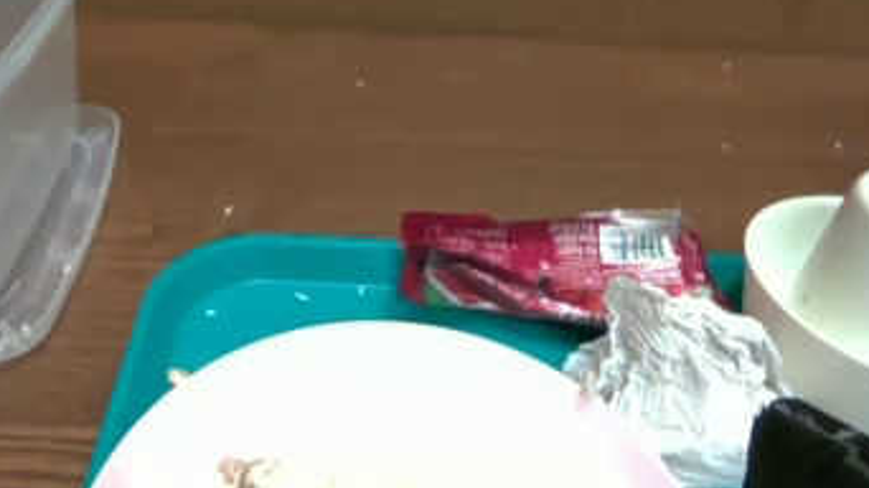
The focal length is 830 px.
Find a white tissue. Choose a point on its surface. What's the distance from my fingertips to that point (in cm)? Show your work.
Where the fingertips would meet: at (351, 432), depth ≈ 9.5 cm
White tissue: at (679, 367), depth ≈ 28.1 cm
Forward = object depth − fingertip depth = 28.1 − 9.5 = 18.6 cm
Right of the fingertips ≈ 11.0 cm
Down from the fingertips ≈ 4.4 cm
Total distance = √(forward² + right² + down²) = √(18.6² + 11.0² + 4.4²) = 22.1 cm
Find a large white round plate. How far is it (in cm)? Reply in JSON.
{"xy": [415, 400], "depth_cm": 29.3}
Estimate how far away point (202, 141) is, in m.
0.468
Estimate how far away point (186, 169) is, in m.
0.444
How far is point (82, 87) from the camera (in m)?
0.514
